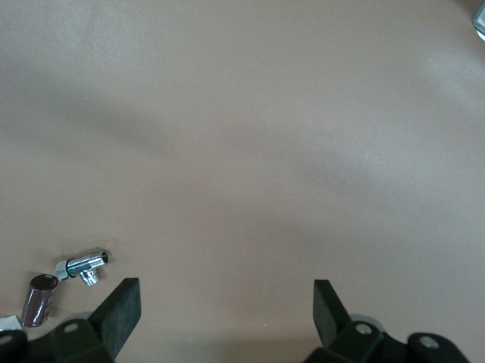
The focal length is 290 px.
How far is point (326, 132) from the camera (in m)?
0.361
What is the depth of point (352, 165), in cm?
37.8
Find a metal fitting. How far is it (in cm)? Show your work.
Location: (85, 266)
Edge pixels: (58, 278), (102, 266)
Size in pixels = sqrt((102 - 58)**2 + (278 - 266)**2) = 46 px
Actual size ~ 5.3 cm
Depth = focal length * actual size / size in pixels = 290 * 5.3 / 46 = 33.4 cm
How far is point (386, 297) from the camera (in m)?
0.453
